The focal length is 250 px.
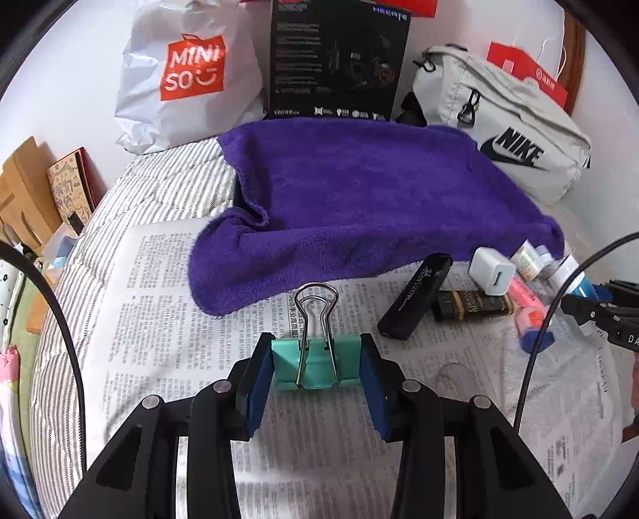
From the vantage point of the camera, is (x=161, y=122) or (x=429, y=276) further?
(x=161, y=122)

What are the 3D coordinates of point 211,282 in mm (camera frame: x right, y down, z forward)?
(-59, 3, 130)

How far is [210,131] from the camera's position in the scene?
0.939 ft

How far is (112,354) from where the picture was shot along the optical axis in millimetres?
115

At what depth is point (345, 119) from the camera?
0.26m

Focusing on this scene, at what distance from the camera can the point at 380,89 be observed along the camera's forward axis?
304mm

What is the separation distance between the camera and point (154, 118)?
0.749 ft

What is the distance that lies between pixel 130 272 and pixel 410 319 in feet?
0.67

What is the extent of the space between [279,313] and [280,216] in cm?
8.3

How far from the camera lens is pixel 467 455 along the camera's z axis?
0.156 feet

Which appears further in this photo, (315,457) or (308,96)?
(308,96)

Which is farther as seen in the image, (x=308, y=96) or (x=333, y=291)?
(x=308, y=96)

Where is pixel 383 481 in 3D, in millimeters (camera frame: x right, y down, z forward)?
(34, 102, 87)

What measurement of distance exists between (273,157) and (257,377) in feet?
0.77

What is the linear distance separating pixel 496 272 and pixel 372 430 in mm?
136

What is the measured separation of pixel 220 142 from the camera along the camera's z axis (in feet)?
0.75

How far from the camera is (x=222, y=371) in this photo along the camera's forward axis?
12.2cm

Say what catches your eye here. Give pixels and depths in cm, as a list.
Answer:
- mint-green metal binder clip (316, 365): 10.7 cm
